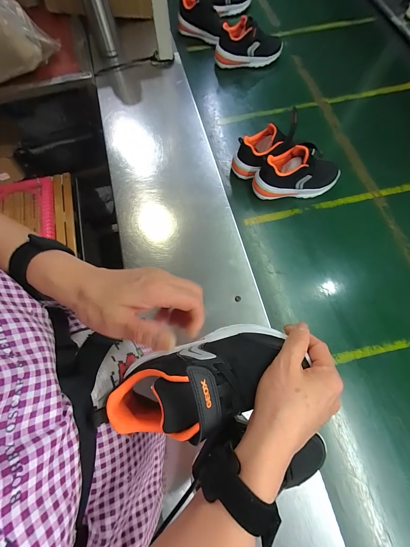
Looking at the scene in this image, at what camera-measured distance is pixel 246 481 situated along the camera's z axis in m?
0.17

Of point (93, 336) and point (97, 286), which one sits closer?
point (97, 286)

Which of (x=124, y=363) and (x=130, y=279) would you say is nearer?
(x=130, y=279)

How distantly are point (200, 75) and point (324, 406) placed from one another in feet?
3.24

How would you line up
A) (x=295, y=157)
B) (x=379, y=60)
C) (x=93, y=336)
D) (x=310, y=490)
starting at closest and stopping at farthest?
(x=93, y=336), (x=310, y=490), (x=295, y=157), (x=379, y=60)

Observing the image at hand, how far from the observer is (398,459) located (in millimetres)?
419

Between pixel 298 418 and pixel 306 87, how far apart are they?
90.2 cm

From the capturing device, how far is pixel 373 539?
1.266 feet

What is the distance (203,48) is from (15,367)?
1.08 metres

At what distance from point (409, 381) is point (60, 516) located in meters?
0.59

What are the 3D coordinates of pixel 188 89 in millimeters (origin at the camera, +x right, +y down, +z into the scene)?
(-48, -528, 687)

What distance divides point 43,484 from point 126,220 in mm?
493

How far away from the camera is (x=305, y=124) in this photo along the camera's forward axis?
2.277 ft

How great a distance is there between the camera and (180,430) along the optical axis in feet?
0.69

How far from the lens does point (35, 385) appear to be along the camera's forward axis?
0.17 meters

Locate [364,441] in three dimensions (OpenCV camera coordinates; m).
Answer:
(0.286, 0.300, 0.430)

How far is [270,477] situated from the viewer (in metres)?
0.18

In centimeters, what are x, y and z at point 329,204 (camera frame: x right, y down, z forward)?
(31.7, -17.6, 61.0)

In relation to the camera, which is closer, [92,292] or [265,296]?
[92,292]

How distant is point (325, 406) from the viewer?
0.654ft

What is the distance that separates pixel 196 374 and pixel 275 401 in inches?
2.76

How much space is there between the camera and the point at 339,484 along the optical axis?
1.350ft

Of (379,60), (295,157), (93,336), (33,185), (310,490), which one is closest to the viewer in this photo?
(93,336)
